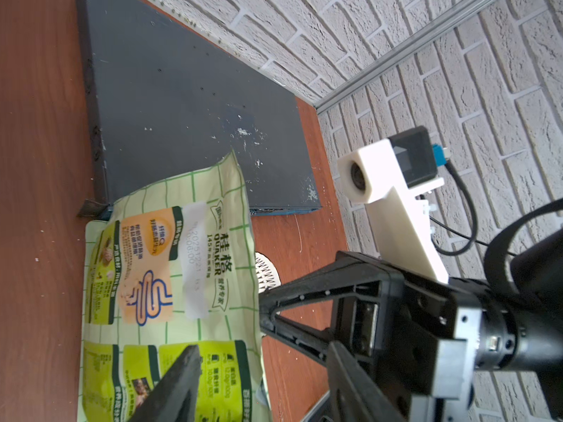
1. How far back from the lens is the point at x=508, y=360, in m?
0.148 m
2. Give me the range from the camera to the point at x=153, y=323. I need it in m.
0.144 m
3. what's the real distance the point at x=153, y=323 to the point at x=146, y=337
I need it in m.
0.010 m
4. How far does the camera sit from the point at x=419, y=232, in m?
0.137 m
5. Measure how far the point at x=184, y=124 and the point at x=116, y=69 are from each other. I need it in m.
0.092 m
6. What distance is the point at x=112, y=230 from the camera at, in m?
0.184 m
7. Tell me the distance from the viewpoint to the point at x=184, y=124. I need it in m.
0.326 m
